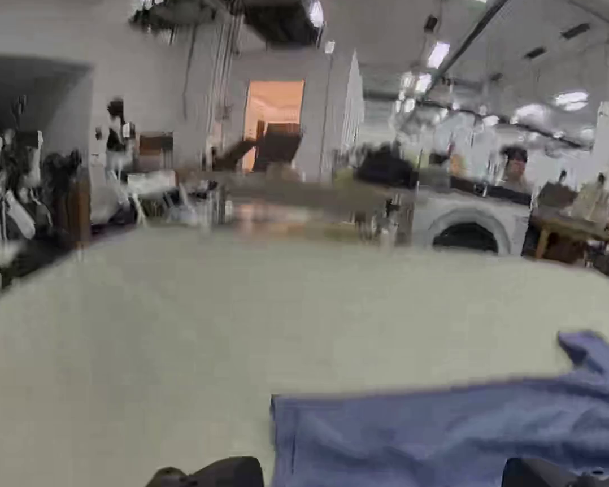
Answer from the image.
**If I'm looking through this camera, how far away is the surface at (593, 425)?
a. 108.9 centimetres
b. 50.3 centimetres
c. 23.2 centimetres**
c.

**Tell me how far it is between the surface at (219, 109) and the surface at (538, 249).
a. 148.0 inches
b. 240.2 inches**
b.

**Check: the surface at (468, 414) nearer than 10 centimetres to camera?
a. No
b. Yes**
a.

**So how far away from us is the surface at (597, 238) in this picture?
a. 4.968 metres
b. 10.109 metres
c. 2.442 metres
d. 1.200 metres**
d.

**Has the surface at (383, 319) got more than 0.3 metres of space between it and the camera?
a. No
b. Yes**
b.

